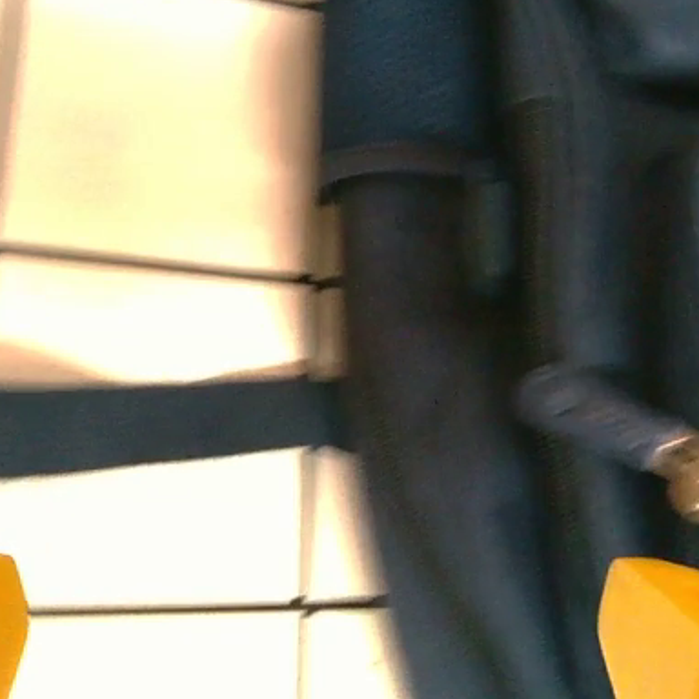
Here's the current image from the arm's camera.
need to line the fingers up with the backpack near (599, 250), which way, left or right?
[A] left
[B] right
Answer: [B] right
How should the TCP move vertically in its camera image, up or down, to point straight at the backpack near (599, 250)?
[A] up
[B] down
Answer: [A] up
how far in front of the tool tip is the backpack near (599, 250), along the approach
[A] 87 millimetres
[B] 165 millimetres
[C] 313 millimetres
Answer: [A] 87 millimetres
